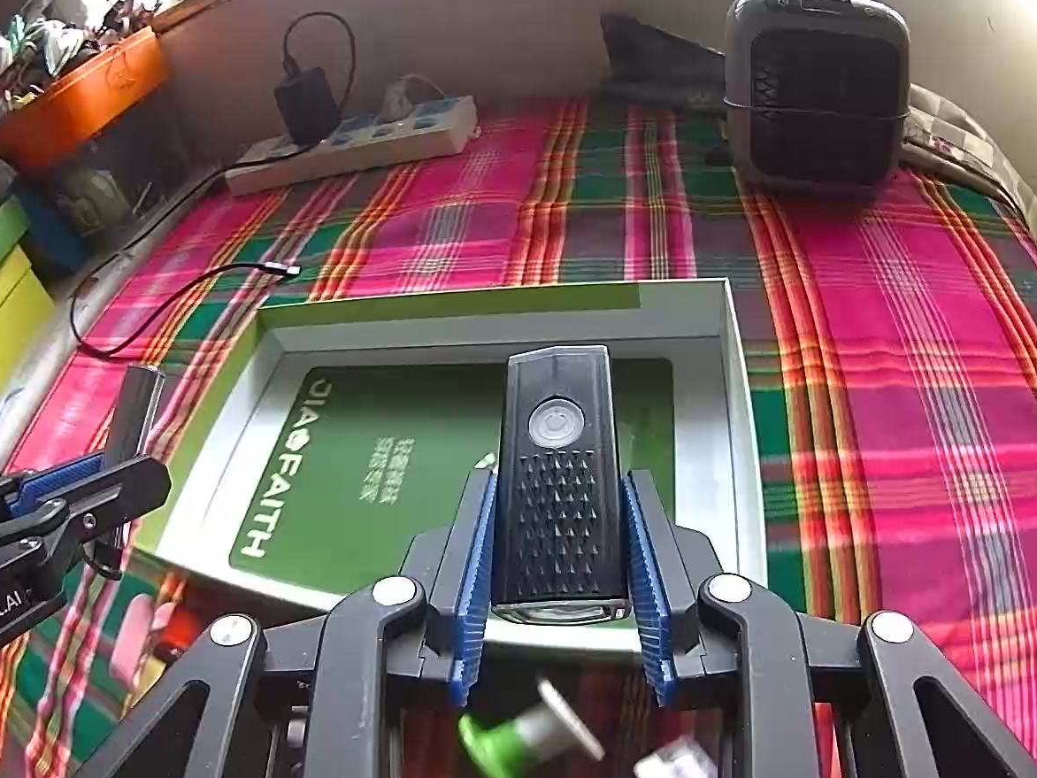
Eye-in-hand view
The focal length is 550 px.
<question>How far does the green spool @ (523, 739) sit from the black flashlight @ (556, 465)?</question>
<answer>My estimate is 8.7 cm.</answer>
<question>Would you mind estimating how wide the black flashlight is?</question>
<answer>Around 2.5 cm across.</answer>
<question>Depth reading at the black flashlight?</question>
<answer>I'd estimate 11.5 cm.</answer>
